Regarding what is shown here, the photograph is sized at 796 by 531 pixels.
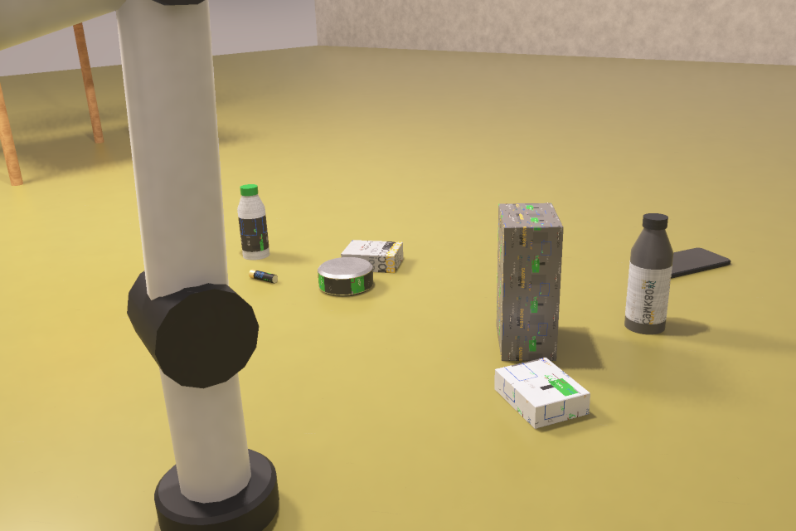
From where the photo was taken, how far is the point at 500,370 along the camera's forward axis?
799 mm

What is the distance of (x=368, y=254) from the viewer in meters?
1.157

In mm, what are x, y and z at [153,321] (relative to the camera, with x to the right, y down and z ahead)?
(-179, 41, 520)

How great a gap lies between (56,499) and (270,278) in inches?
20.48

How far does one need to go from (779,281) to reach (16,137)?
238.9 centimetres

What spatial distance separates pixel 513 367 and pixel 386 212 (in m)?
0.721

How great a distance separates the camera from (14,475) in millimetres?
694

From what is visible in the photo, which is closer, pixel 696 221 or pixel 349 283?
pixel 349 283

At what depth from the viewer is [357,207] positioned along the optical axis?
1.515 meters

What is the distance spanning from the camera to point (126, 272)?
1.202 m

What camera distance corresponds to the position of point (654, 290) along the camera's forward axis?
904mm

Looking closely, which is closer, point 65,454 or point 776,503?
point 776,503

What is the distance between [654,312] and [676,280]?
0.206m

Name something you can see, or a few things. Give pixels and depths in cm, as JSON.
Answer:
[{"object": "box", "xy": [376, 254], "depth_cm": 115.6}, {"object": "battery", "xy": [263, 276], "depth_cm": 113.6}]

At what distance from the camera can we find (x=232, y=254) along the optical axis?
126.9 centimetres

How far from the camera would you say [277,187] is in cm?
169.3

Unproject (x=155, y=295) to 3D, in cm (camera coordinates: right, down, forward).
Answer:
(-18.2, 2.3, 53.5)

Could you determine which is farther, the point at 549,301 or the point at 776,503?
the point at 549,301
